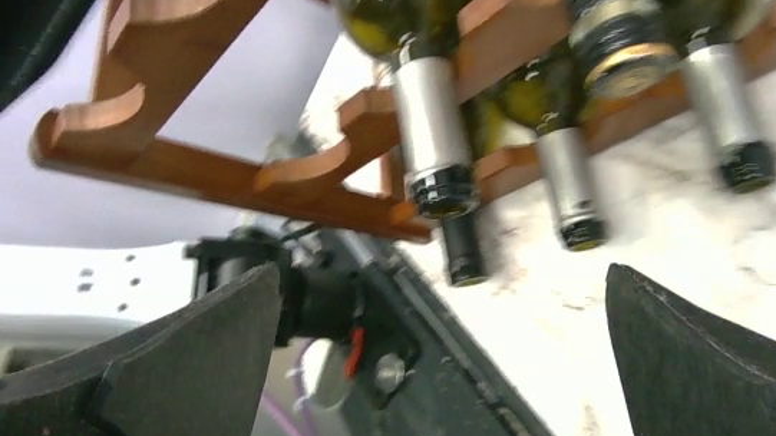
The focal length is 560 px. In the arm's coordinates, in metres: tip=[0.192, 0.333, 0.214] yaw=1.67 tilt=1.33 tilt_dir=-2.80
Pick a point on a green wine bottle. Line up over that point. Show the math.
Green wine bottle: pixel (542, 96)
Spot straight below the gripper: (731, 342)
Gap right in the image ≈ -0.062 m
Gap up in the image ≈ 0.144 m
Image right, in the arm's axes = (cos(yaw), sin(yaw)) = (cos(1.67), sin(1.67)) = (-0.099, 0.995)
Image up, in the arm's axes = (-sin(yaw), cos(yaw)) = (-0.995, -0.099)
Move = gap right × image right + gap up × image up = -0.062 × (-0.099, 0.995) + 0.144 × (-0.995, -0.099) = (-0.137, -0.076) m
Goal = tip + move = (0.192, 0.333) + (-0.137, -0.076) = (0.055, 0.257) m
Length of the move = √((-0.137)² + (-0.076)²) = 0.157 m
Lined up before moving (within 0.02 m)? 0.157 ≥ 0.02, so no
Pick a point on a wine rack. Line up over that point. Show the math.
Wine rack: pixel (164, 35)
Spot straight below the gripper: (731, 342)
Gap right in the image ≈ -0.102 m
Gap up in the image ≈ 0.107 m
Image right, in the arm's axes = (cos(yaw), sin(yaw)) = (cos(1.67), sin(1.67)) = (-0.099, 0.995)
Image up, in the arm's axes = (-sin(yaw), cos(yaw)) = (-0.995, -0.099)
Move = gap right × image right + gap up × image up = -0.102 × (-0.099, 0.995) + 0.107 × (-0.995, -0.099) = (-0.096, -0.112) m
Goal = tip + move = (0.192, 0.333) + (-0.096, -0.112) = (0.096, 0.221) m
Length of the move = √((-0.096)² + (-0.112)²) = 0.148 m
Lined up before moving (within 0.02 m)? 0.148 ≥ 0.02, so no
